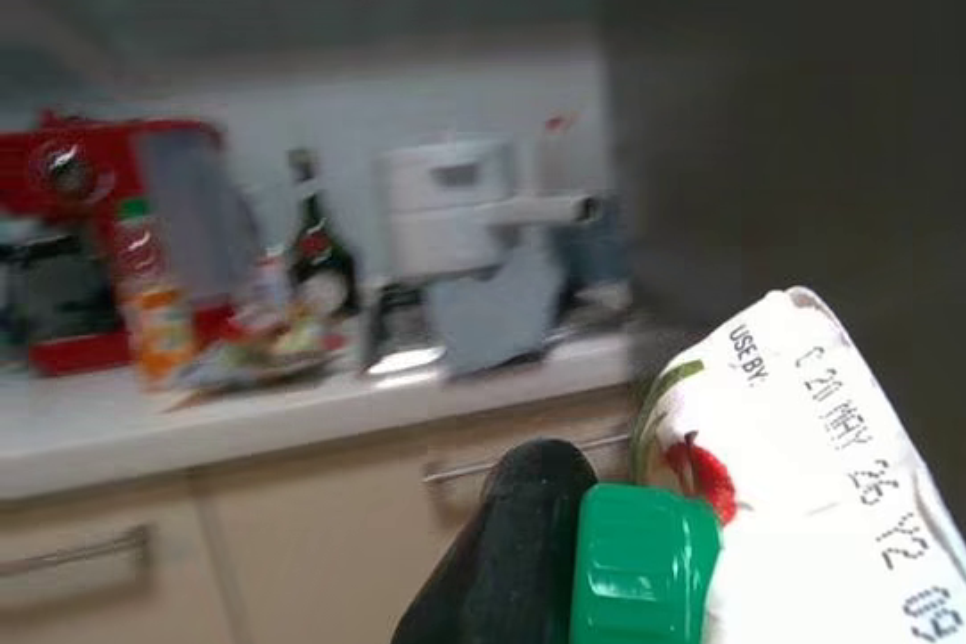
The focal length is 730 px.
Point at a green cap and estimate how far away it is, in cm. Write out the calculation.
Pixel: (647, 541)
Edge pixels: (571, 629), (699, 640)
Size in pixels = sqrt((699 - 571)^2 + (640 - 629)^2) = 128 px
Actual size ≈ 1.1 cm
Depth = focal length * actual size / size in pixels = 730 * 1.1 / 128 = 6.3 cm
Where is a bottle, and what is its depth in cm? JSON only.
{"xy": [161, 325], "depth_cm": 67.3}
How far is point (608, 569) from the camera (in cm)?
6.7
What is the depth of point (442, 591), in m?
0.065
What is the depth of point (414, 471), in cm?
62.2
